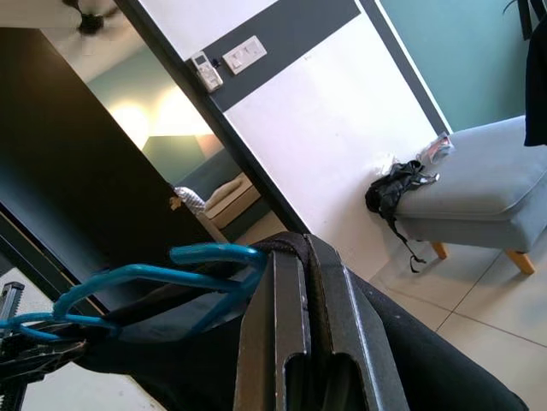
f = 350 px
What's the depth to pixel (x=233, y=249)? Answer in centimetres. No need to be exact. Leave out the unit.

10

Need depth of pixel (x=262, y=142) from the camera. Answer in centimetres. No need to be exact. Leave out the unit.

123

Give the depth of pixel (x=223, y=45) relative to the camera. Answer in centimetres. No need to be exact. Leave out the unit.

118

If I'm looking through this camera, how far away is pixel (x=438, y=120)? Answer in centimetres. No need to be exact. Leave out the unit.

141

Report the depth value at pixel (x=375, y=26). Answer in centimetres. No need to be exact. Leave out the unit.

135

